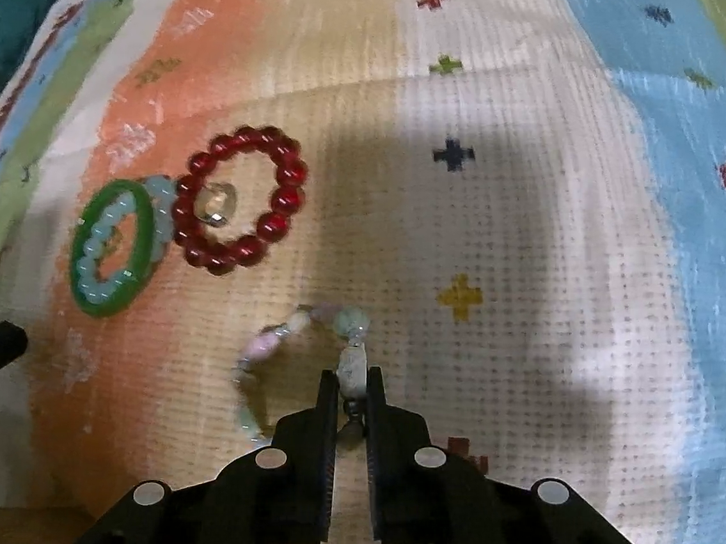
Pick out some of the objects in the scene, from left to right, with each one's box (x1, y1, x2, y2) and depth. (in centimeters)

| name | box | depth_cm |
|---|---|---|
| green bangle | [70, 180, 155, 318] | 19.0 |
| red bead bracelet | [171, 126, 307, 276] | 16.3 |

